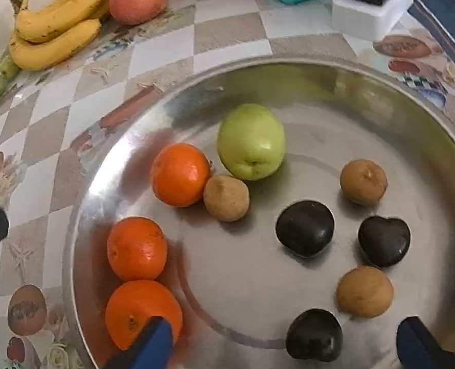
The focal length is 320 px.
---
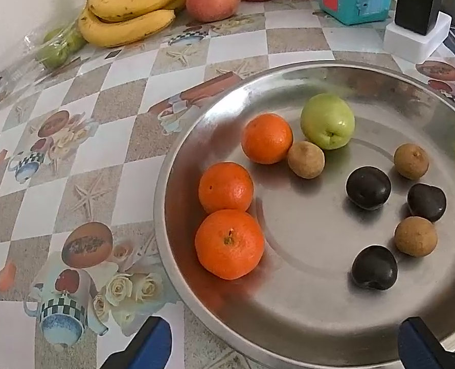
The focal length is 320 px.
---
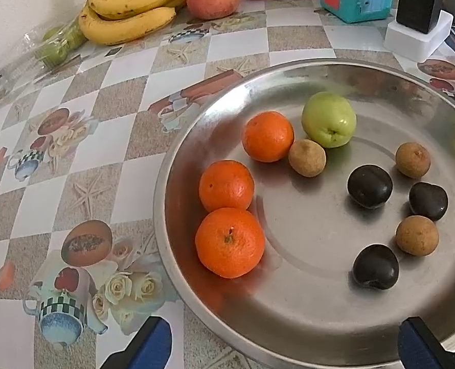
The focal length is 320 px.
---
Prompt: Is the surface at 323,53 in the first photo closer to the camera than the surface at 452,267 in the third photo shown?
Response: No

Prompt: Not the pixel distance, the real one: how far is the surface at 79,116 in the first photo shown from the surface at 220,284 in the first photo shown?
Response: Approx. 213 mm

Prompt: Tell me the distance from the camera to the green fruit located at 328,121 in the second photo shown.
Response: Approx. 198 mm

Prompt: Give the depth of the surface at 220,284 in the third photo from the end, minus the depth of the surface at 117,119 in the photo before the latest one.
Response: -144 mm

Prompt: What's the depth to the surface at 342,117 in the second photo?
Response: Approx. 198 mm

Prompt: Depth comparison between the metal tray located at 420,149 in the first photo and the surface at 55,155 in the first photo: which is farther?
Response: The surface at 55,155 in the first photo

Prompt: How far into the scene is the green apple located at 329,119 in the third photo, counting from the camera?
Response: Approx. 196 mm

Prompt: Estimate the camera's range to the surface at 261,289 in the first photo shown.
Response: Approx. 154 mm

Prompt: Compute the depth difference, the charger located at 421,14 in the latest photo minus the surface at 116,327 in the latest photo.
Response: Approx. 53 mm

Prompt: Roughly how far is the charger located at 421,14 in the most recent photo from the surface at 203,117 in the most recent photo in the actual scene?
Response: Approx. 237 mm

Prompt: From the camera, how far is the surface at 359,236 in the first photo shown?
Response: Approx. 141 mm

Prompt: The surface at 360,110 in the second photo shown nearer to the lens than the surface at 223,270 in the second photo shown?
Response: No

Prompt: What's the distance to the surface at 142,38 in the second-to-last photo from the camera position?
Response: Approx. 404 mm

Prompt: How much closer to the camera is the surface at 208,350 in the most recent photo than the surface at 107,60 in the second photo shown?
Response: 229 mm

